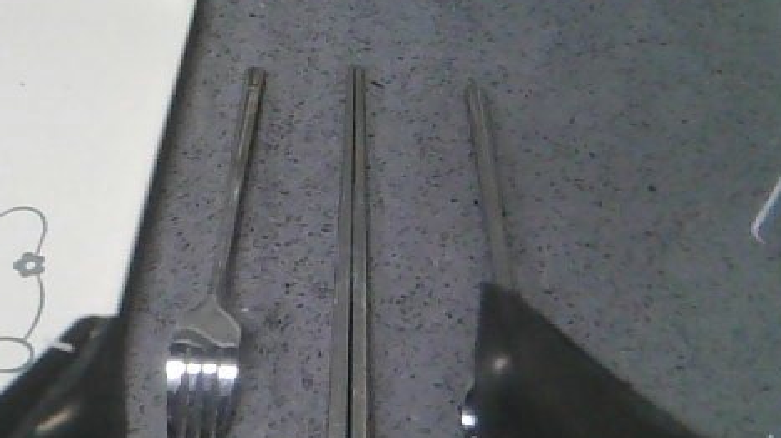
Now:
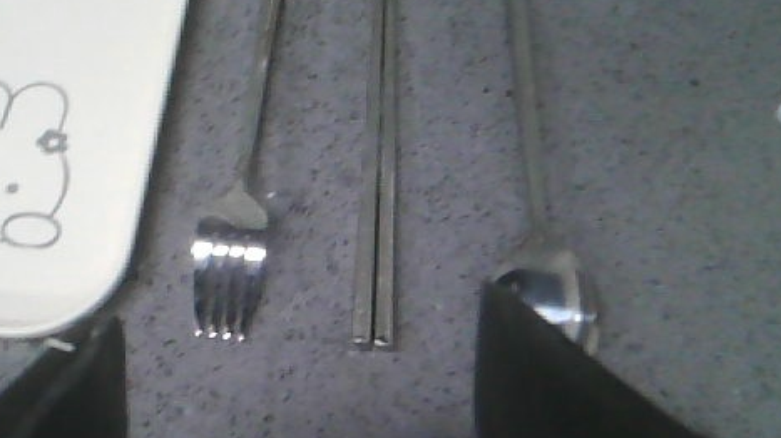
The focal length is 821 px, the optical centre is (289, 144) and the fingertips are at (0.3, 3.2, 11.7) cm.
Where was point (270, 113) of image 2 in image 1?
[245, 229]
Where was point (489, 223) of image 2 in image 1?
[461, 330]
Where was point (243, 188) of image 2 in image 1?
[217, 304]
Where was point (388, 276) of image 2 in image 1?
[363, 388]
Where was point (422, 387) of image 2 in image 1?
out of view
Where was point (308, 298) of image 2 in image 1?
[283, 414]
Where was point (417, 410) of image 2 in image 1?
out of view
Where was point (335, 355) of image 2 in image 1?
out of view
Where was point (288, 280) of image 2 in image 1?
[262, 396]
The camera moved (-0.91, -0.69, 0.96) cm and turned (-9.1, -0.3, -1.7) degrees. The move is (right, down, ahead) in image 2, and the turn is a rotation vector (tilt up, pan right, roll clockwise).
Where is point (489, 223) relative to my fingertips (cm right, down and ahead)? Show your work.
In image 1: (461, 330)
Lens distortion: small
Without the rotation = (461, 330) rotated by (9.1, 0.3, 1.7) degrees = (458, 202)
Disparity in x = 458 − 489 = -31 px
Pixels from centre = 458 − 289 = 169 px
Depth = (focal length × move right − pixels from centre × move ahead) ÷ disparity = (821 × (-0.91) − 169 × 0.96) ÷ (-31) = (-747.11 − 162.24) ÷ (-31) = -909.35 ÷ (-31) = 29.3 cm
Right of the camera = (x − centre x) × depth ÷ focal length = (489 − 289) × 29.3 ÷ 821 = 7.1 cm
Down from the camera = (y − centre y) × depth ÷ focal length = (223 − 144) × 29.3 ÷ 821 = 2.8 cm
Offset = (right, down, depth) − fingertips = (7.1, 2.8, 29.3) − (0.3, 3.2, 11.7) = (6.8, -0.4, 17.6) cm
Between the fingers? no
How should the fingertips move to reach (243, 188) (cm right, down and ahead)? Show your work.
In image 1: (217, 304)
Lens distortion: small
Without the rotation = (217, 304) rotated by (9.1, 0.3, 1.7) degrees = (220, 170)
Disparity in x = 220 − 243 = -23 px
Pixels from centre = 220 − 289 = -69 px
Depth = (focal length × move right − pixels from centre × move ahead) ÷ disparity = (821 × (-0.91) − (-69) × 0.96) ÷ (-23) = (-747.11 − (-66.24)) ÷ (-23) = -680.87 ÷ (-23) = 29.6 cm
Right of the camera = (x − centre x) × depth ÷ focal length = (243 − 289) × 29.6 ÷ 821 = -1.7 cm
Down from the camera = (y − centre y) × depth ÷ focal length = (188 − 144) × 29.6 ÷ 821 = 1.6 cm
Offset = (right, down, depth) − fingertips = (-1.7, 1.6, 29.6) − (0.3, 3.2, 11.7) = (-2.0, -1.6, 17.9) cm
Between the fingers? no
